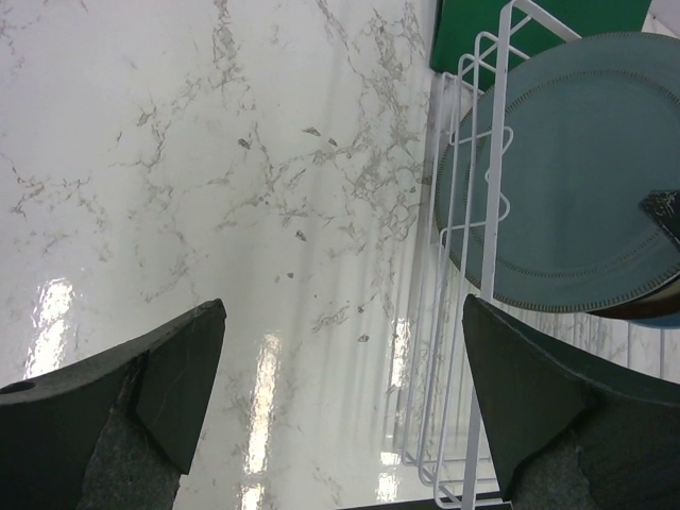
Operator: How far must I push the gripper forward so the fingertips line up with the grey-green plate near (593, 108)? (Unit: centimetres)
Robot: 21.0 cm
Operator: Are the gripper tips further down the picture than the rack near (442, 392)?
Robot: no
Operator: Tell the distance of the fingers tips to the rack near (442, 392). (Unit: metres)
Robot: 0.289 m
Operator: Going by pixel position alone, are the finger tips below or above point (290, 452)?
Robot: above
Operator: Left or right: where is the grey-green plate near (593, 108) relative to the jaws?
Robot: right
